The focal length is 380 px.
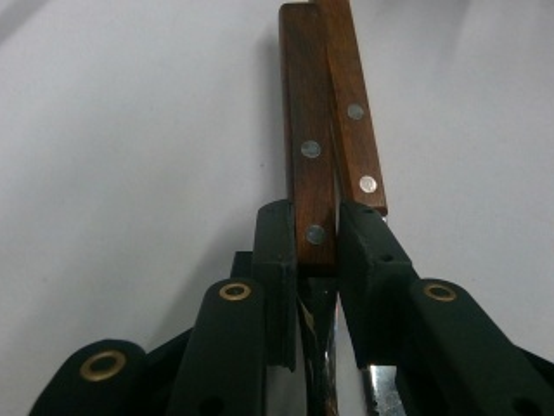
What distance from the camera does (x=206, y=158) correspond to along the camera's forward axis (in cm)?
12.6

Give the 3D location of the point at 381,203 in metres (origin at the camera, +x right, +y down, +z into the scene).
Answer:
(0.030, -0.001, 0.106)

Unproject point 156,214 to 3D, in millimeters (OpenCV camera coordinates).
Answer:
(-37, 2, 117)

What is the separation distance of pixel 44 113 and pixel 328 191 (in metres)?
0.097

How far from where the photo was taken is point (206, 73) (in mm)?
140

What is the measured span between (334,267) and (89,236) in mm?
73

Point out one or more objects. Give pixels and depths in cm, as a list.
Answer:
- wood-handled fork [312, 151]: 10.1 cm

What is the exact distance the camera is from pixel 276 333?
0.240 ft

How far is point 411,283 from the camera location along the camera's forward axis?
6.9 centimetres

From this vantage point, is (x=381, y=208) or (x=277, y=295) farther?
(x=381, y=208)

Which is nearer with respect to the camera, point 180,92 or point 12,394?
point 12,394

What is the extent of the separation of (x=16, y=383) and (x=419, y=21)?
19.9cm

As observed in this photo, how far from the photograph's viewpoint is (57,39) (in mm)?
135

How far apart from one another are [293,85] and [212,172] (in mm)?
39

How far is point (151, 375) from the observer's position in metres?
0.060

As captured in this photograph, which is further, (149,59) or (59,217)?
(149,59)

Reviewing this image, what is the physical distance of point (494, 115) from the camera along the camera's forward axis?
6.08 inches

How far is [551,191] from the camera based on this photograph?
5.66 inches
